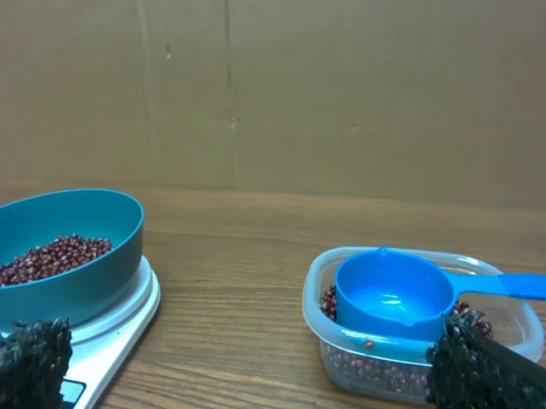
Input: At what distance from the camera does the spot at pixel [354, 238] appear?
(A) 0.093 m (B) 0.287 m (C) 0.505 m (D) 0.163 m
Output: (C)
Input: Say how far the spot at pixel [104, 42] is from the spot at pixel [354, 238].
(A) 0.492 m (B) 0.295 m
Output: (A)
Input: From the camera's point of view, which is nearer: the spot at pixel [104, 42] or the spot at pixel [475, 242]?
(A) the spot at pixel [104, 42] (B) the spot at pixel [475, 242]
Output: (B)
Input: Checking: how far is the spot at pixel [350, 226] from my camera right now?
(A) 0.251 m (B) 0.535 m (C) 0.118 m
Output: (B)
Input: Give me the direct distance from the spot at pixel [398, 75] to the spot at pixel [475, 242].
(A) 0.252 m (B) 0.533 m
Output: (A)
